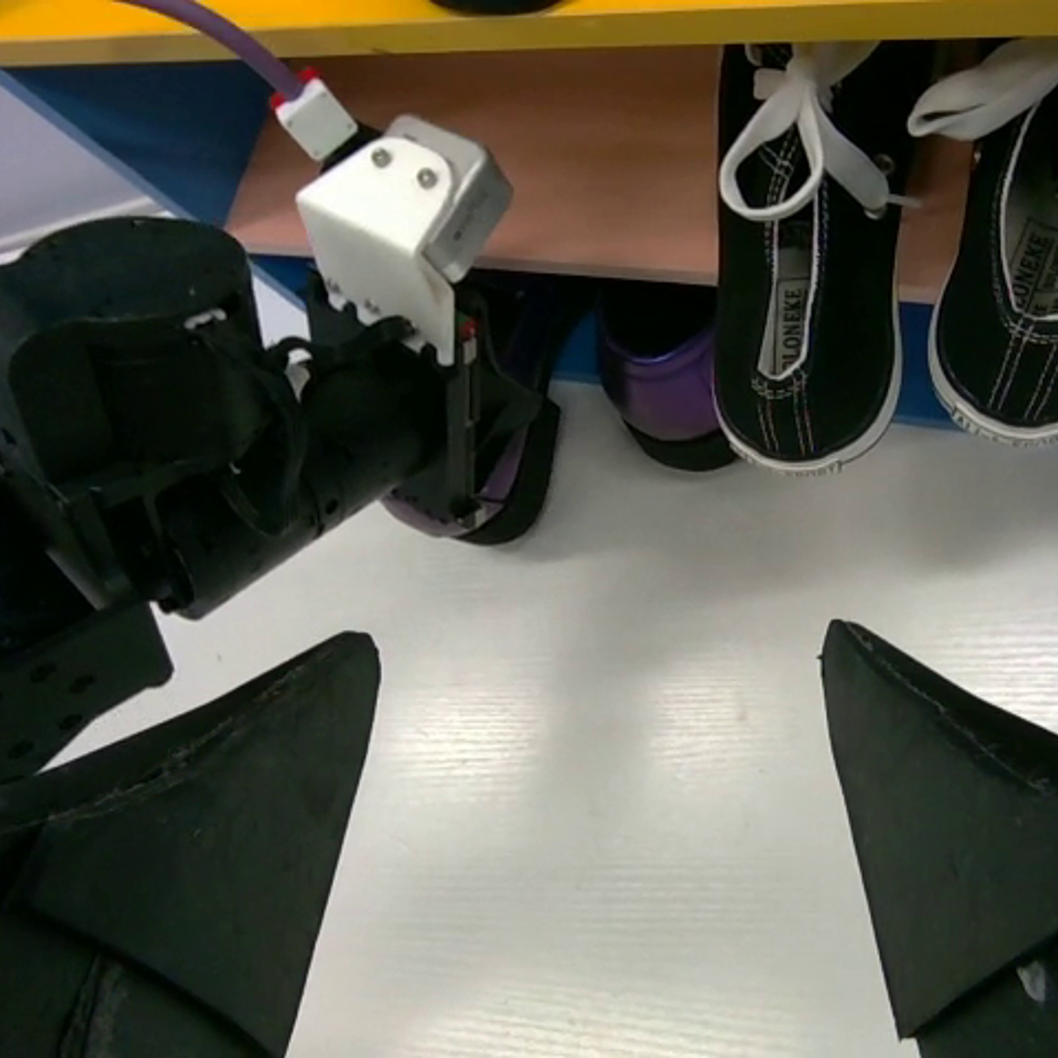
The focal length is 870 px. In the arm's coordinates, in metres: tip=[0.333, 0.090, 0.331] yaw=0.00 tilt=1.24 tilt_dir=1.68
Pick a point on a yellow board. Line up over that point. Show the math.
Yellow board: at (439, 31)
Going straight down, the gripper lands at: (819, 776)
Error right in the picture ≈ -0.058 m
Error up in the picture ≈ 0.191 m
Picture right, in the arm's axes = (cos(yaw), sin(yaw)) = (cos(0.00), sin(0.00)) = (1.000, 0.000)
Picture up, in the arm's axes = (-sin(yaw), cos(yaw)) = (0.000, 1.000)
Move = error right × picture right + error up × picture up = -0.058 × (1.000, 0.000) + 0.191 × (0.000, 1.000) = (-0.058, 0.191) m
Target = tip + move = (0.333, 0.090) + (-0.058, 0.191) = (0.275, 0.281) m
Length of the move = √((-0.058)² + 0.191²) = 0.200 m
Lined up before the move (within 0.02 m)? 0.200 ≥ 0.02, so no
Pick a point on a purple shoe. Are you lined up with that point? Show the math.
Purple shoe: at (655, 325)
Going straight down, the gripper lands at: (819, 776)
Error right in the picture ≈ -0.040 m
Error up in the picture ≈ 0.185 m
Picture right, in the arm's axes = (cos(yaw), sin(yaw)) = (cos(0.00), sin(0.00)) = (1.000, 0.000)
Picture up, in the arm's axes = (-sin(yaw), cos(yaw)) = (0.000, 1.000)
Move = error right × picture right + error up × picture up = -0.040 × (1.000, 0.000) + 0.185 × (0.000, 1.000) = (-0.040, 0.185) m
Target = tip + move = (0.333, 0.090) + (-0.040, 0.185) = (0.293, 0.275) m
Length of the move = √((-0.040)² + 0.185²) = 0.189 m
Lined up (within 0.02 m)? 0.189 ≥ 0.02, so no
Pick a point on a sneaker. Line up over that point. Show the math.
Sneaker: at (816, 144)
Going straight down, the gripper lands at: (819, 776)
Error right in the picture ≈ 0.042 m
Error up in the picture ≈ 0.158 m
Picture right, in the arm's axes = (cos(yaw), sin(yaw)) = (cos(0.00), sin(0.00)) = (1.000, 0.000)
Picture up, in the arm's axes = (-sin(yaw), cos(yaw)) = (0.000, 1.000)
Move = error right × picture right + error up × picture up = 0.042 × (1.000, 0.000) + 0.158 × (0.000, 1.000) = (0.042, 0.158) m
Target = tip + move = (0.333, 0.090) + (0.042, 0.158) = (0.375, 0.248) m
Length of the move = √(0.042² + 0.158²) = 0.163 m
Lined up before the move (within 0.02 m)? 0.163 ≥ 0.02, so no
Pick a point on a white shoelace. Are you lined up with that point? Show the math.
White shoelace: at (968, 104)
Going straight down, the gripper lands at: (819, 776)
Error right in the picture ≈ 0.084 m
Error up in the picture ≈ 0.161 m
Picture right, in the arm's axes = (cos(yaw), sin(yaw)) = (cos(0.00), sin(0.00)) = (1.000, 0.000)
Picture up, in the arm's axes = (-sin(yaw), cos(yaw)) = (0.000, 1.000)
Move = error right × picture right + error up × picture up = 0.084 × (1.000, 0.000) + 0.161 × (0.000, 1.000) = (0.084, 0.161) m
Target = tip + move = (0.333, 0.090) + (0.084, 0.161) = (0.417, 0.251) m
Length of the move = √(0.084² + 0.161²) = 0.182 m
Lined up (within 0.02 m)? 0.182 ≥ 0.02, so no
